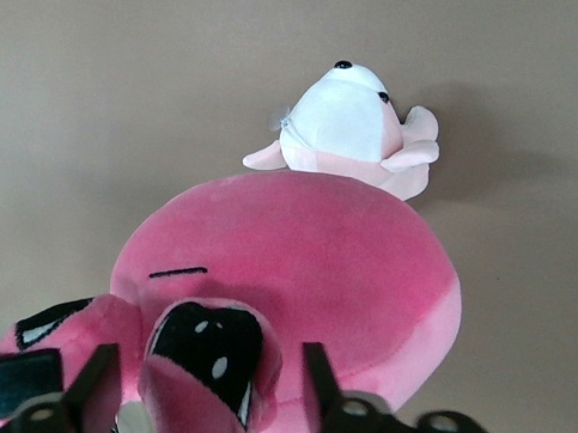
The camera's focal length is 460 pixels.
- left or right from the fingertips to the pink toy at pixel [254, 266]: Right
- TCP approach offset of the pink toy at pixel [254, 266]: 3.6 centimeters
